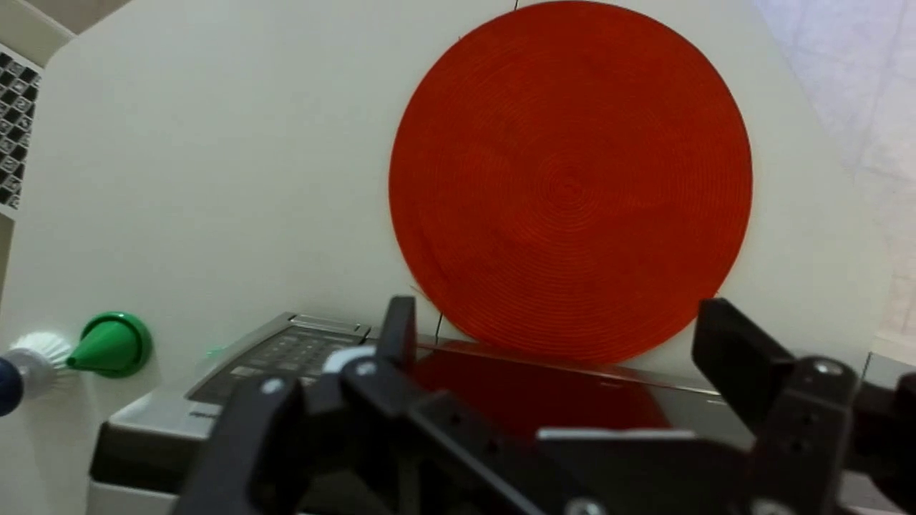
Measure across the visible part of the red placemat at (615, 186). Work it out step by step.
Physical size ≈ 37.1 cm
Opposite edges: (394, 145), (749, 212)
Size in pixels = sqrt((749 - 394)^2 + (212 - 145)^2) = 361 px
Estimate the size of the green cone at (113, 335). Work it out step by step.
Physical size ≈ 6.3 cm
Opposite edges: (104, 375), (119, 312)
Size in pixels = sqrt((119 - 104)^2 + (375 - 312)^2) = 65 px
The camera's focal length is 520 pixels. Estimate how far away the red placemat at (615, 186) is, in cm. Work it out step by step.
Distance = focal length * physical size / size in pixels = 520 * 37.1 / 361 = 53.4 cm
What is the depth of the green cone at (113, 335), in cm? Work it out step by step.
Distance = focal length * physical size / size in pixels = 520 * 6.3 / 65 = 50.4 cm
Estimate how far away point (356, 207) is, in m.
0.535
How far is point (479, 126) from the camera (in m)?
0.529
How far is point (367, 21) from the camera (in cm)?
52.0
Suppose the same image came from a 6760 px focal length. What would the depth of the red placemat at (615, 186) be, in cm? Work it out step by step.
Distance = focal length * physical size / size in pixels = 6760 * 37.1 / 361 = 694.7 cm
